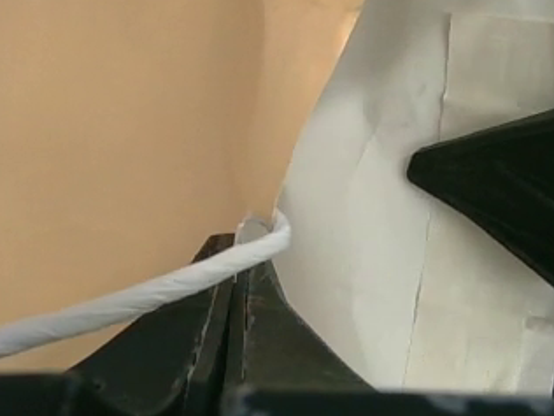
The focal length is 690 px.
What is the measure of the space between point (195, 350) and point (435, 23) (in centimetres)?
18.1

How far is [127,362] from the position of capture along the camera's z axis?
3.24 inches

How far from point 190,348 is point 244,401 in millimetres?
55

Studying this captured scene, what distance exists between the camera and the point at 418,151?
0.823 ft

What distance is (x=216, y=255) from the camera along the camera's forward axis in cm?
12.6

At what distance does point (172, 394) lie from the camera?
0.231ft

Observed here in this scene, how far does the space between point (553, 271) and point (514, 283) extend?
2.0 centimetres

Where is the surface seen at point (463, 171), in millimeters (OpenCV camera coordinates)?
(65, -13, 242)

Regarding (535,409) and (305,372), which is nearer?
(535,409)

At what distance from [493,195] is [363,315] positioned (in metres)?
0.068

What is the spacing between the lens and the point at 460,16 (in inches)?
9.05

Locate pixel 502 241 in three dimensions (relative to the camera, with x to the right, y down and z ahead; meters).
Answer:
(0.076, 0.011, 0.236)

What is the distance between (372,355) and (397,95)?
9.8cm

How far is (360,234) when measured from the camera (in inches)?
10.41

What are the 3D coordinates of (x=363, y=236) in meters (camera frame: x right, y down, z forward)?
(0.033, 0.011, 0.264)

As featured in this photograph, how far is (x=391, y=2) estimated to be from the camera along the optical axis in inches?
9.15

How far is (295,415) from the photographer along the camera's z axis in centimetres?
3.3

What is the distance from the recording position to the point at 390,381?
0.265m
